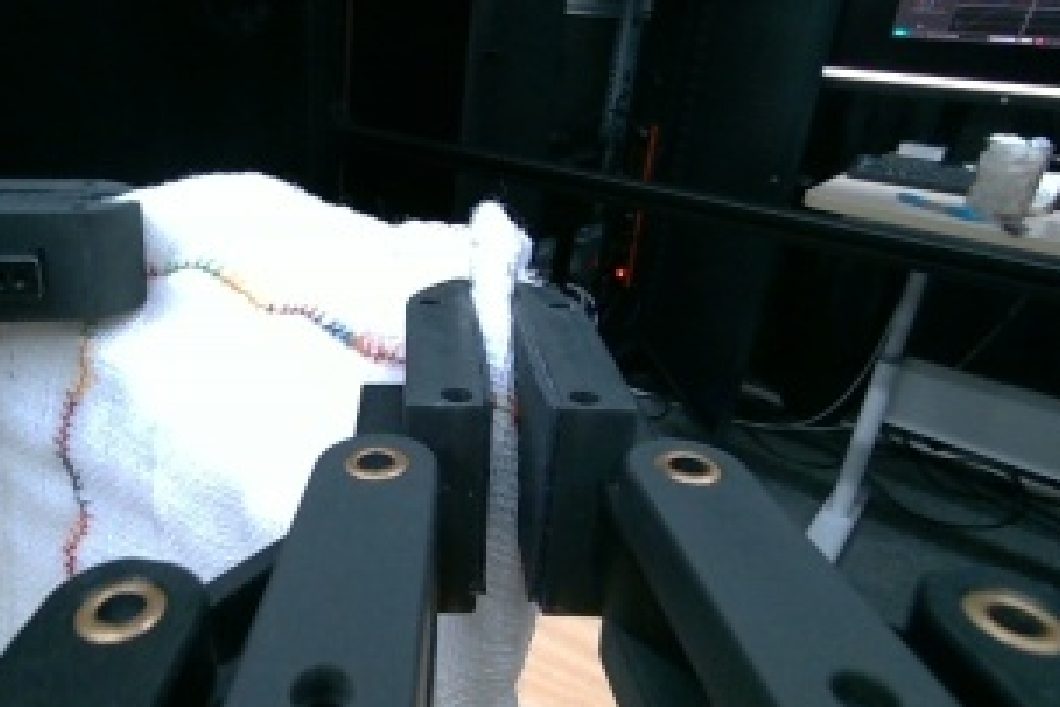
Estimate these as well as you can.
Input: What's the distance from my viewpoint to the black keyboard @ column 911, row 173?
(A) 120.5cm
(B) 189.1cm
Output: A
